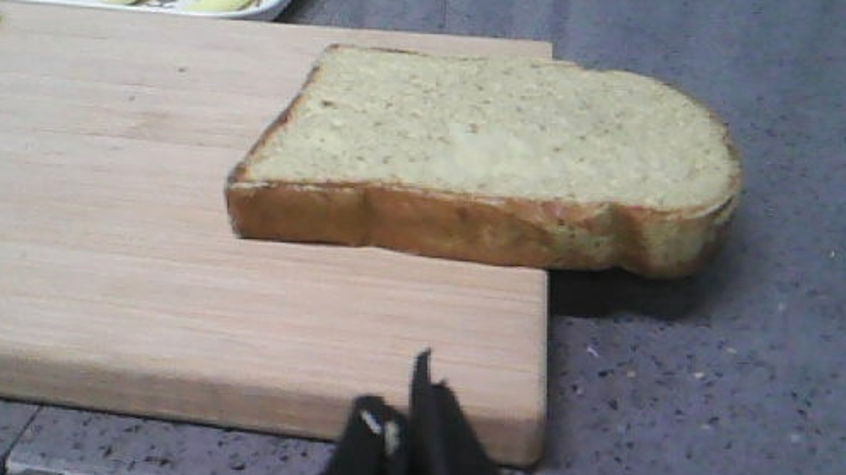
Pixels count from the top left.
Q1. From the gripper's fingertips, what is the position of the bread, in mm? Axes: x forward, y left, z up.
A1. 131, -32, 51

